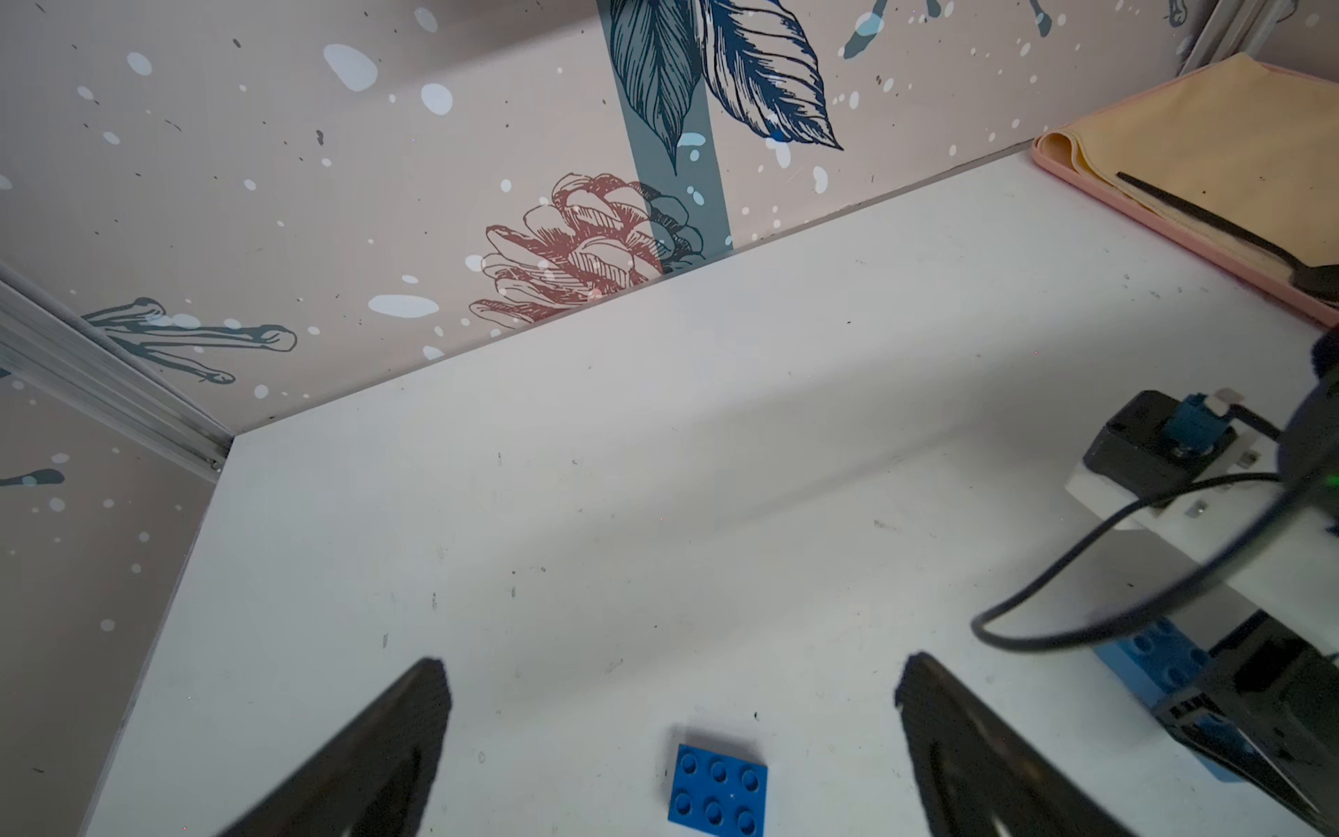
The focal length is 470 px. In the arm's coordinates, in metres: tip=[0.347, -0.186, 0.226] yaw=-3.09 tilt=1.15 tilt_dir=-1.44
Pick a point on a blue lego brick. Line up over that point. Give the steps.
Blue lego brick: at (718, 797)
Where the gripper would land: (733, 760)
Error right in the image ≈ -0.009 m
Error up in the image ≈ -0.015 m
Image right, in the arm's axes = (cos(yaw), sin(yaw)) = (cos(-3.09), sin(-3.09)) = (-0.999, -0.052)
Image up, in the arm's axes = (-sin(yaw), cos(yaw)) = (0.052, -0.999)
Move = error right × image right + error up × image up = -0.009 × (-0.999, -0.052) + (-0.015) × (0.052, -0.999) = (0.008, 0.015) m
Target = tip + move = (0.347, -0.186) + (0.008, 0.015) = (0.355, -0.171) m
Distance to move = √(0.008² + 0.015²) = 0.017 m
Lined up before moving (within 0.02 m)? 0.017 < 0.02, so yes
